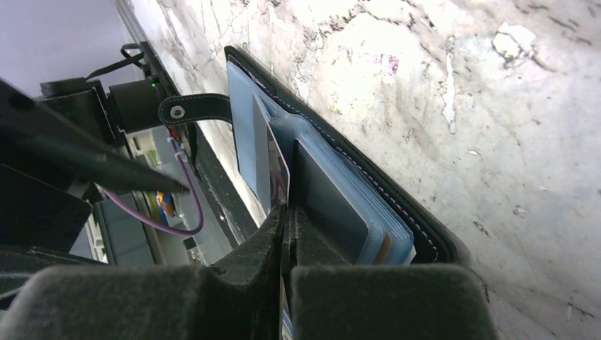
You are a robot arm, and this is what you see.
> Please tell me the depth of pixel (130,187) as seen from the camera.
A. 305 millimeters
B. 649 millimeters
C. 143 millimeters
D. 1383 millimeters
C. 143 millimeters
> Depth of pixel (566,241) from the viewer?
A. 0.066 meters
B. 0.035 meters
A. 0.066 meters
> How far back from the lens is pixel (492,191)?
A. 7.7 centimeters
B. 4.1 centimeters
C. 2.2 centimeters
A. 7.7 centimeters
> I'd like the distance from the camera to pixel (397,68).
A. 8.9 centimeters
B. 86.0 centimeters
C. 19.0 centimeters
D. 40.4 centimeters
A. 8.9 centimeters
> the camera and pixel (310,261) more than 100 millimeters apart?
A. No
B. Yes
A. No
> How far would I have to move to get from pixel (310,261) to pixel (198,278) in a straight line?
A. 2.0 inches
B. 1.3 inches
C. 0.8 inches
A. 2.0 inches
